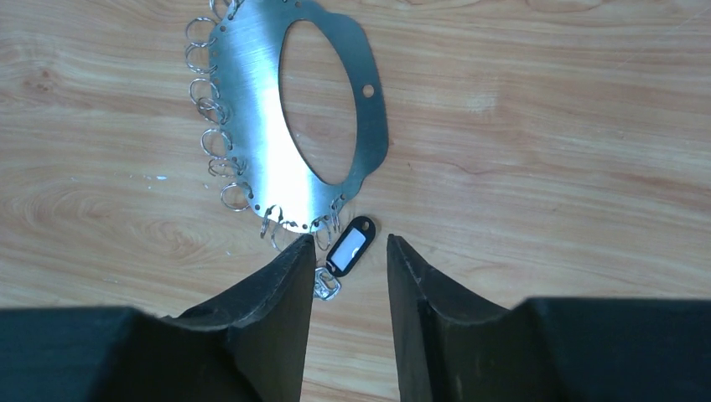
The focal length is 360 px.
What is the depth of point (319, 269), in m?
0.264
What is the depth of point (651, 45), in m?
0.216
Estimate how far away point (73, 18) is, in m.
0.273
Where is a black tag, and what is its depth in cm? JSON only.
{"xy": [351, 244], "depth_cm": 25.3}
